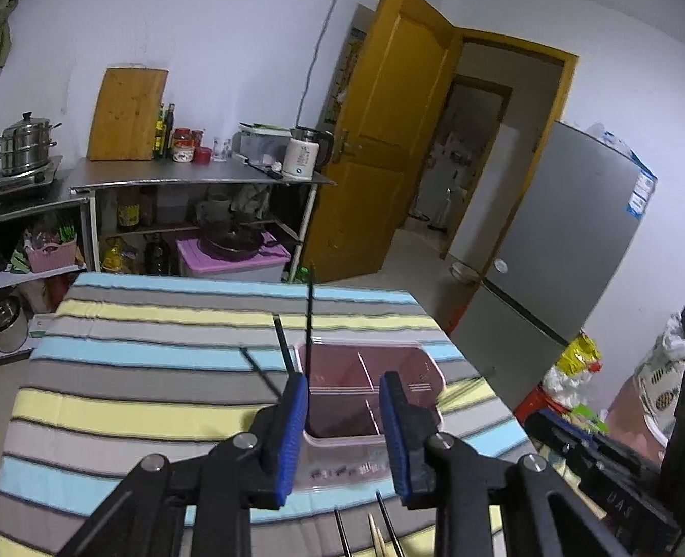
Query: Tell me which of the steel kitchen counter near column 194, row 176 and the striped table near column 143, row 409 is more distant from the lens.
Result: The steel kitchen counter is more distant.
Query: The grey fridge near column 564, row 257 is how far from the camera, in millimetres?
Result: 976 millimetres.
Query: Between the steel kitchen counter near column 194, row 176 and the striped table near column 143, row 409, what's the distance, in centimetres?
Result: Best guess: 101.2 centimetres.
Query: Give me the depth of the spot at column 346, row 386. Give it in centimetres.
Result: I'd say 32.8 centimetres.
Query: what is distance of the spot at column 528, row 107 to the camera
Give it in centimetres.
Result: Roughly 224.1 centimetres.
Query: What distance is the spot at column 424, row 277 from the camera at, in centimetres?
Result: Somewhere near 265.8 centimetres.
